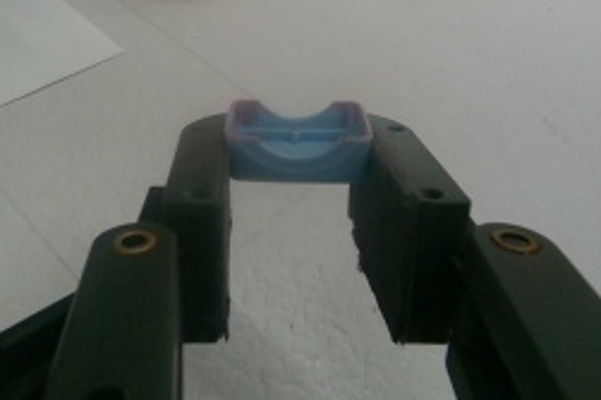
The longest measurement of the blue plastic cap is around 2 centimeters.
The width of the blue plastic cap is 1 centimeter.
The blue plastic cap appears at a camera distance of 8 centimeters.
